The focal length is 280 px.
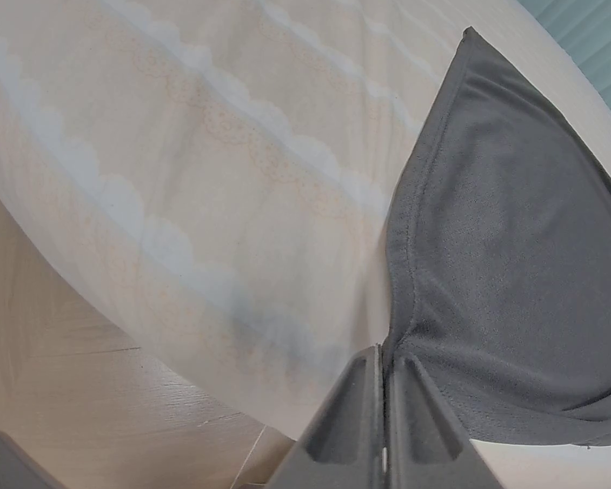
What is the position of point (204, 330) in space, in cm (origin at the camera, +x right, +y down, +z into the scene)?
(-4.1, 3.4, 11.3)

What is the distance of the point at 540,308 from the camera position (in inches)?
6.12

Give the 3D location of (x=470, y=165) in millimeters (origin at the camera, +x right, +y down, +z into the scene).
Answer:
(117, -57, 173)

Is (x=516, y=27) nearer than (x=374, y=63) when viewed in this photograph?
No

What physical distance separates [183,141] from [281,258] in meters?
0.07

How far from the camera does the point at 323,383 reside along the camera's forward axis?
0.382 ft

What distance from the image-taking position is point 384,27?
0.645ft

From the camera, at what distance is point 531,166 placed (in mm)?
201

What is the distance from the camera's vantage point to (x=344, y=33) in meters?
0.18

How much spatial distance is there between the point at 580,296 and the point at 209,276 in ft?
0.94

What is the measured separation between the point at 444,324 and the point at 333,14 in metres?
0.23

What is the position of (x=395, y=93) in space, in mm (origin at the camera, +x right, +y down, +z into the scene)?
(59, -106, 173)

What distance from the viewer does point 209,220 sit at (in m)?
0.12

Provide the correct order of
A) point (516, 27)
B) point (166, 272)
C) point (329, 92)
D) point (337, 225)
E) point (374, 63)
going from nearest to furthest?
point (166, 272) < point (337, 225) < point (329, 92) < point (374, 63) < point (516, 27)

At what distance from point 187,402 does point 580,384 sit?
53.7cm

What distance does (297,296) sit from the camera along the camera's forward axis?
119 millimetres

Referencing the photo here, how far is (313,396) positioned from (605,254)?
1.155ft

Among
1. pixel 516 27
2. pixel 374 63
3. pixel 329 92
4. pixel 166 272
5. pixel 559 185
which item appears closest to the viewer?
pixel 166 272

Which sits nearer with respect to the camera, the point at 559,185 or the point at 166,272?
the point at 166,272

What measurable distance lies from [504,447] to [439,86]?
0.917 ft

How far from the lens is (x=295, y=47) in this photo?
0.16 meters

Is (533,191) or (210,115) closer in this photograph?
(210,115)

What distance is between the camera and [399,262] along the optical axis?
0.13 meters
